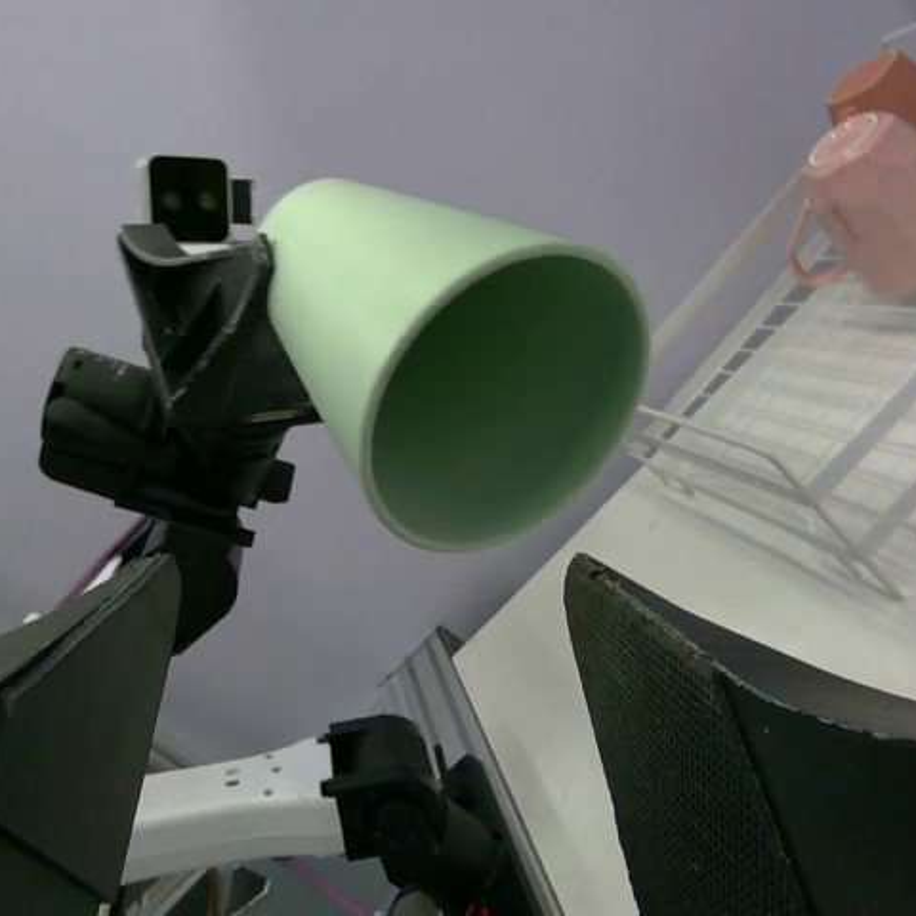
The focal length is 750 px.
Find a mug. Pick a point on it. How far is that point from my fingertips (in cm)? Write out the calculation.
Where the fingertips would meet: at (367, 560), depth ≈ 14.9 cm
Mug: at (890, 205), depth ≈ 50.8 cm
Ahead = object depth − fingertip depth = 50.8 − 14.9 = 35.9 cm
Right of the fingertips ≈ 35.5 cm
Down from the fingertips ≈ -19.9 cm
Total distance = √(ahead² + right² + down²) = √(35.9² + 35.5² + (-19.9)²) = 54.3 cm
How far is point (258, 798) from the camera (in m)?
0.479
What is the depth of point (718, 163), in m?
0.688
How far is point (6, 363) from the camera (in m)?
0.663
